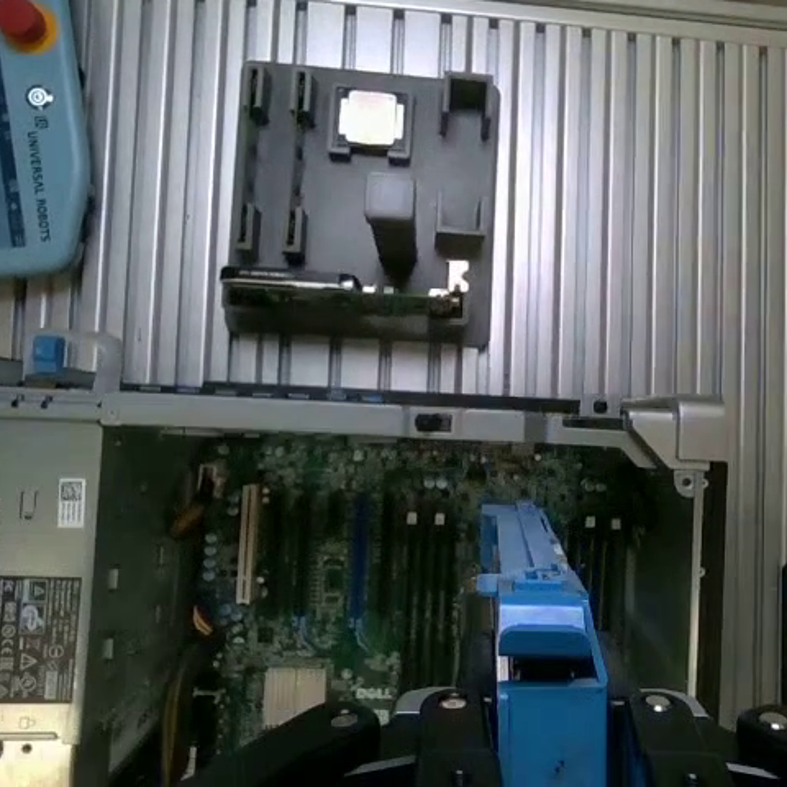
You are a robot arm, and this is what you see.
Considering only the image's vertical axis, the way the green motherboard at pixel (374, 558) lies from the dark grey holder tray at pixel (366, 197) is down.
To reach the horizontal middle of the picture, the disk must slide left.
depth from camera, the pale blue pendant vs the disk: farther
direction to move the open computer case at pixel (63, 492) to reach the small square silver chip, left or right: right
